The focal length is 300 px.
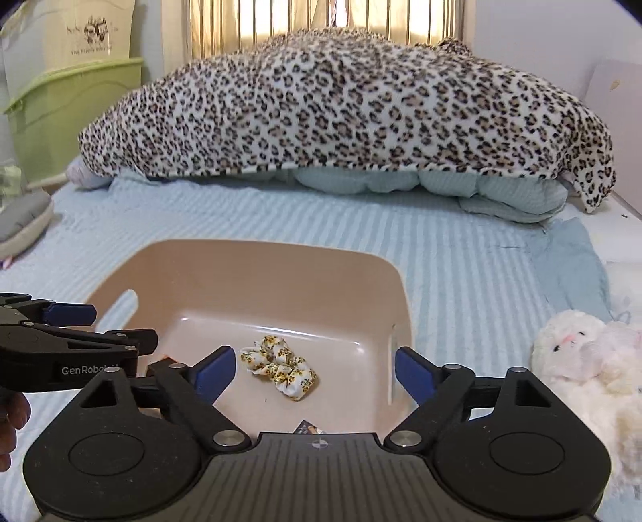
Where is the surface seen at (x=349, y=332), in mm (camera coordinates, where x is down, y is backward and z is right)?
(60, -347, 34)

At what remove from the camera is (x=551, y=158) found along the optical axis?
44.4 centimetres

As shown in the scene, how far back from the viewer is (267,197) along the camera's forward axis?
2.106 feet

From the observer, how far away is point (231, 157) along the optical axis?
0.652 metres

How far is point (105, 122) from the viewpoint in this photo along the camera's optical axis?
67.1cm

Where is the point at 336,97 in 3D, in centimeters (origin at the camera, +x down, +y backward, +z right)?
(-37.5, -52.8, 3.1)

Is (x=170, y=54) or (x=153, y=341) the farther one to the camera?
(x=170, y=54)

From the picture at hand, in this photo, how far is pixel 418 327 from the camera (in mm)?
360

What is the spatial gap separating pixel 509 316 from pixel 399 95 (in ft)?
1.466

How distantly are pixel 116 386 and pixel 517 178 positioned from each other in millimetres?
686

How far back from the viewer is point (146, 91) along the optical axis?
64.5 centimetres

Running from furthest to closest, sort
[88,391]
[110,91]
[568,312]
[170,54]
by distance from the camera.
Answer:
[170,54], [110,91], [568,312], [88,391]

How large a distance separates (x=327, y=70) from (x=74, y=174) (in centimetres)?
88.0

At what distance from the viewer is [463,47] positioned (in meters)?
0.843

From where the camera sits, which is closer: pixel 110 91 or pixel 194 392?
pixel 194 392

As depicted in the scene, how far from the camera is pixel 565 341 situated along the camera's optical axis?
24.0cm

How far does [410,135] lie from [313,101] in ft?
0.691

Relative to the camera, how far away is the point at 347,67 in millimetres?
511

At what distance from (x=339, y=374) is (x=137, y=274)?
0.849 ft

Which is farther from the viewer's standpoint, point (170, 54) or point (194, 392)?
point (170, 54)

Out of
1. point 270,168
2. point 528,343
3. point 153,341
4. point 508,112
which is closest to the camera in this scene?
point 153,341

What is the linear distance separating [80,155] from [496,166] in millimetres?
1215

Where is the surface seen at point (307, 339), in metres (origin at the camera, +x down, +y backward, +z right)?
(0.069, -0.352, -0.015)
